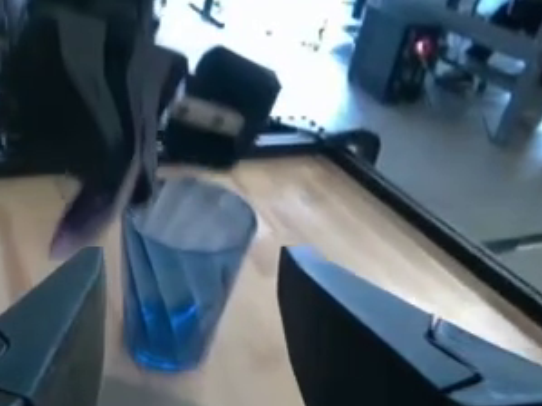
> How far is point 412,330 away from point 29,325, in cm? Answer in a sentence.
I'd say 4.7 centimetres.
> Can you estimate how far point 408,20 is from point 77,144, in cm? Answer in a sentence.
They're about 342.0 centimetres apart.
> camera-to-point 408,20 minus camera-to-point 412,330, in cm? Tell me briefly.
Approximately 330.2 centimetres.
